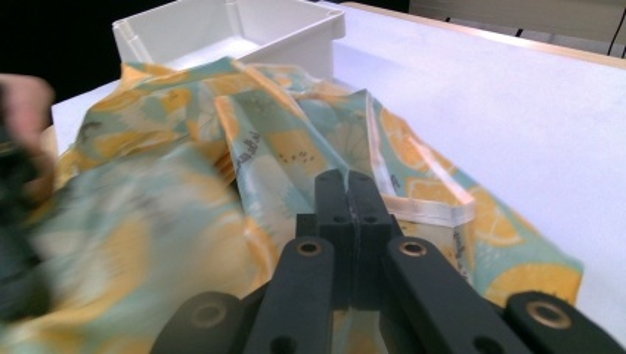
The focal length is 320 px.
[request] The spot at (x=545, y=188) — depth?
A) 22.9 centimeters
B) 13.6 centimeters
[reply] A)
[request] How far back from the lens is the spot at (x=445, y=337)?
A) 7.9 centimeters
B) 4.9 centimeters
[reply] B)
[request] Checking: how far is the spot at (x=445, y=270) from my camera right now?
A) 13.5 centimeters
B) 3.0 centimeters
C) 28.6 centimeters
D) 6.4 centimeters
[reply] D)
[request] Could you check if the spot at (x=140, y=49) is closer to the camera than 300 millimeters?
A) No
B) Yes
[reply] A)
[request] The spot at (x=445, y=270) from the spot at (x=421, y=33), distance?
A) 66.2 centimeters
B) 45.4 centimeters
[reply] B)
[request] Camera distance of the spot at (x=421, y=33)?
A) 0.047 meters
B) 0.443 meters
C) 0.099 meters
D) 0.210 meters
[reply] B)
